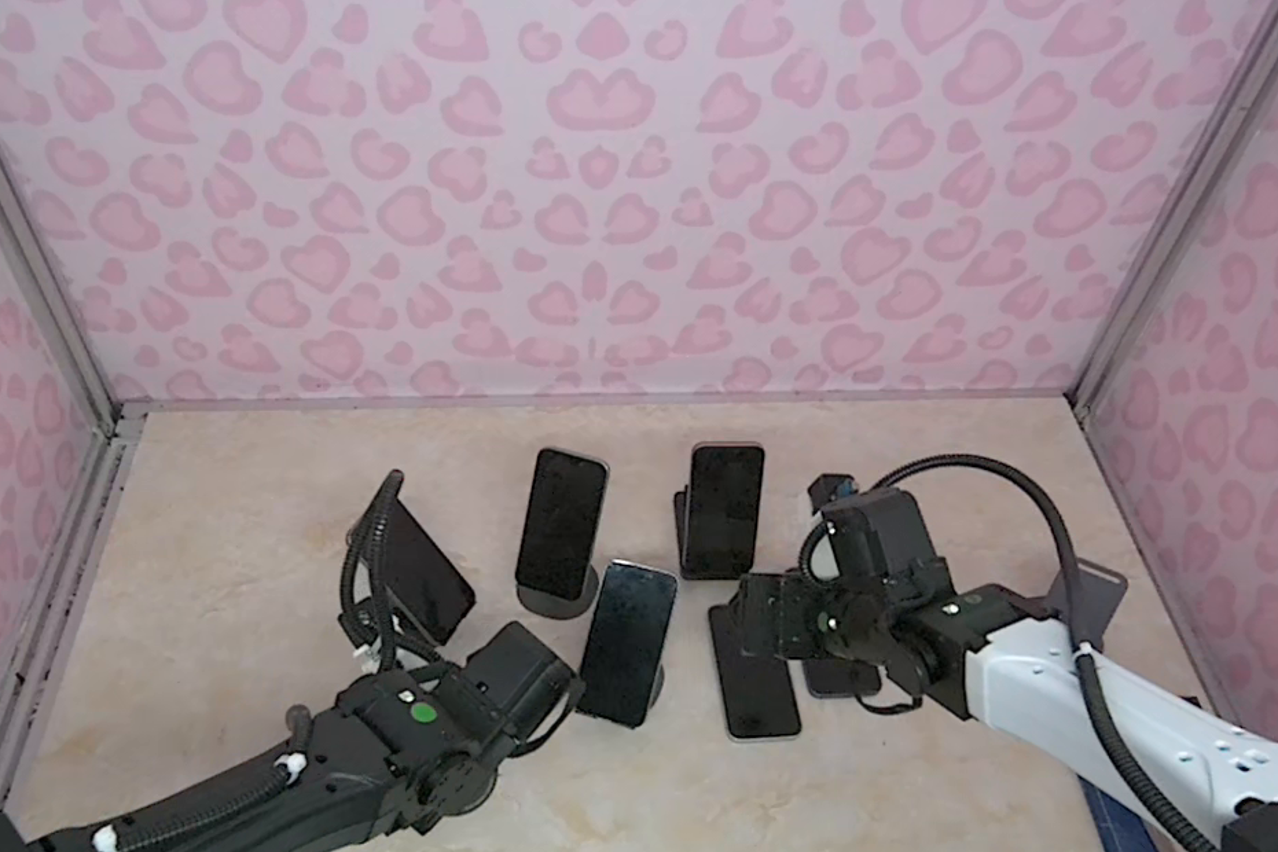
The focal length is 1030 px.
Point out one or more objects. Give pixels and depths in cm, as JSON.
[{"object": "blue phone", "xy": [749, 634], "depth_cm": 81.9}, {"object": "back middle green phone", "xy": [565, 494], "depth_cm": 96.8}, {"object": "centre green phone on stand", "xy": [631, 619], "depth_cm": 94.0}, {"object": "round stand", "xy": [546, 602], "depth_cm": 104.4}]
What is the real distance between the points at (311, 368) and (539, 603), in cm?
42.1
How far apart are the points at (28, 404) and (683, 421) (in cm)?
72.9
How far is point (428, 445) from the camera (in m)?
1.188
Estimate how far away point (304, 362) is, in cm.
121.9
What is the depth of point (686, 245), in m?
1.102
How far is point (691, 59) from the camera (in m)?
0.953
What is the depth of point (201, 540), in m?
1.111
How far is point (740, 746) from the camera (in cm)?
94.7
